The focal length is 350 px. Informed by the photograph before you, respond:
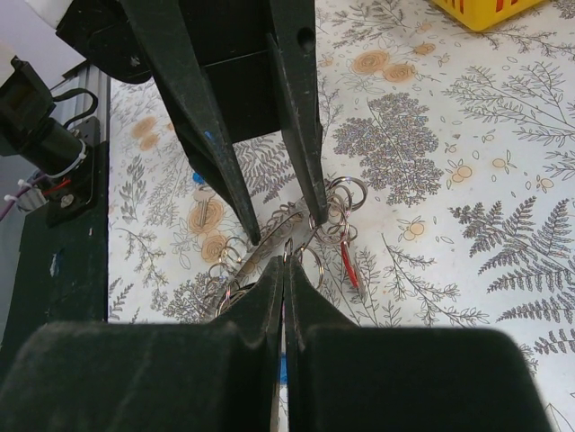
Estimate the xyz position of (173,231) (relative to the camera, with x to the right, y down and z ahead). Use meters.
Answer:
(-0.111, 0.012, 0.345)

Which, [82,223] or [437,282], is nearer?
[437,282]

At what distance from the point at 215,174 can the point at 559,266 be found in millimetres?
209

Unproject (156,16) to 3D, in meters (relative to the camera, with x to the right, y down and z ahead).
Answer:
(-0.048, -0.075, 0.129)

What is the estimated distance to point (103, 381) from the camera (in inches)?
1.20

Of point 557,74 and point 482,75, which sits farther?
point 482,75

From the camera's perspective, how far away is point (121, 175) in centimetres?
43.1

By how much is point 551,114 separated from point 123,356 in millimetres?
331

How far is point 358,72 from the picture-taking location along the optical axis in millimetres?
375

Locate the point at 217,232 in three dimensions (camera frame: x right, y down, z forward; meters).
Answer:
(-0.064, 0.012, 0.323)

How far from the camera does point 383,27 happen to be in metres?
0.402

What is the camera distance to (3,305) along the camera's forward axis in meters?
0.381

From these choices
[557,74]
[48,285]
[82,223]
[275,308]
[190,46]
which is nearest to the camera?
[275,308]

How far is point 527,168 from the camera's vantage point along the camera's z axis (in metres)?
0.249

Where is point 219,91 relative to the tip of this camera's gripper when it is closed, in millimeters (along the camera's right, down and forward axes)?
(-31, -81, 20)

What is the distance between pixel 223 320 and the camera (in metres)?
0.081

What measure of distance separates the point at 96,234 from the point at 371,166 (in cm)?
30.6

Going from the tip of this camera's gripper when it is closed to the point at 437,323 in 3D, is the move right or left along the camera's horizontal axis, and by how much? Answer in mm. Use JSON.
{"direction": "right", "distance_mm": 94}

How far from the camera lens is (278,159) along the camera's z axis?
1.136ft

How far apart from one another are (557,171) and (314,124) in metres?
0.196

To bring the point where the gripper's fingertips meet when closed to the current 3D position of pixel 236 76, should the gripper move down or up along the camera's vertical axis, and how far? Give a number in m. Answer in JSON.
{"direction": "up", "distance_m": 0.087}

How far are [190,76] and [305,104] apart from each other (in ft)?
0.158

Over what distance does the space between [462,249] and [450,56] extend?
0.209m

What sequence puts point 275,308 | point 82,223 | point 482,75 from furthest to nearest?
point 82,223 → point 482,75 → point 275,308

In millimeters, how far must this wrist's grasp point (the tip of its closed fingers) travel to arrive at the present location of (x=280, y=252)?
138

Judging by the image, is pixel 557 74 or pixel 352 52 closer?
pixel 557 74

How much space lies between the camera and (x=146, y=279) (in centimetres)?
32.4
